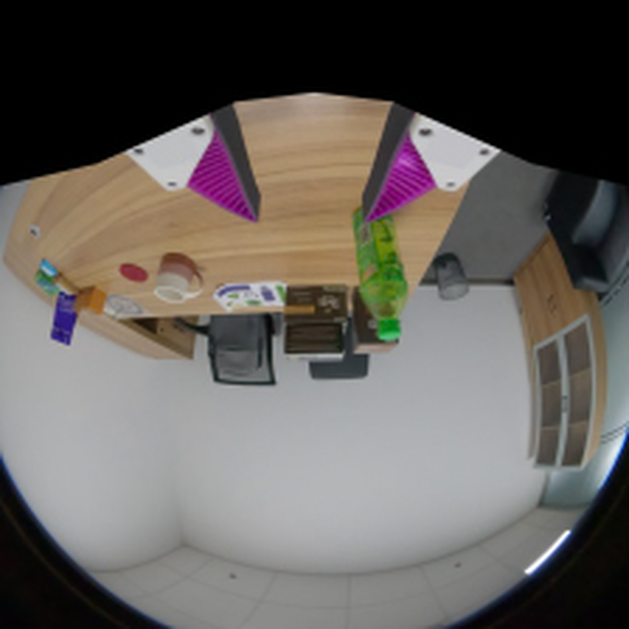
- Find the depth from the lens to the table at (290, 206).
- 34.9 cm
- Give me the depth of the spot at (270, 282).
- 56.9 cm
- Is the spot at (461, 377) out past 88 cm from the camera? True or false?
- true
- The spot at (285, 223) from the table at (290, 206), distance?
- 4.0 cm
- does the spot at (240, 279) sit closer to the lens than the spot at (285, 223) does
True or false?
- false
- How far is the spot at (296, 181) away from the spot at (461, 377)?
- 192.0 cm
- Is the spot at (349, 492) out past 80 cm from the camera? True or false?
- true
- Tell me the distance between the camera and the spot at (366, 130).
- 22.2 cm
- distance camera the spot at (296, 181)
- 30.3 cm
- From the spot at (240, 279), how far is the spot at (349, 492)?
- 165.0 cm
